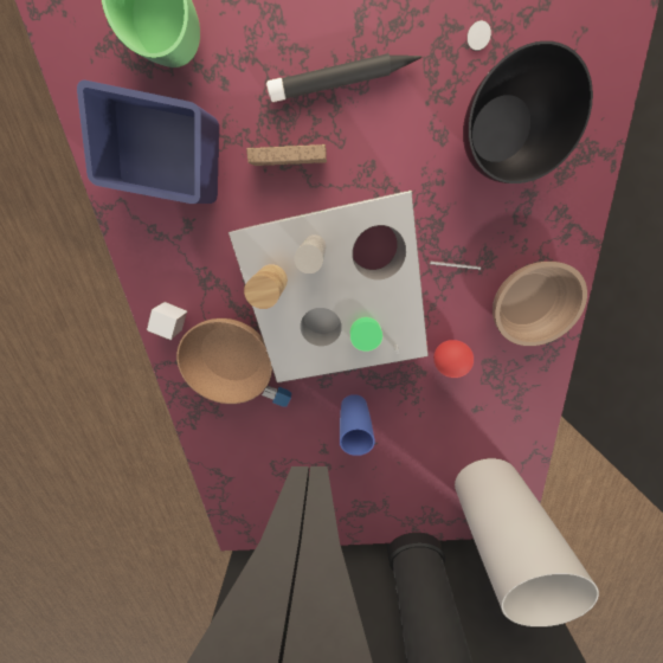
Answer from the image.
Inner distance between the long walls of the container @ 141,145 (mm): 65 millimeters
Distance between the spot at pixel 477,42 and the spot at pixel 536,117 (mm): 80 millimeters
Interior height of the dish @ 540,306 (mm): 22 millimeters
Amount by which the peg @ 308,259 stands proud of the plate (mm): 66 millimeters
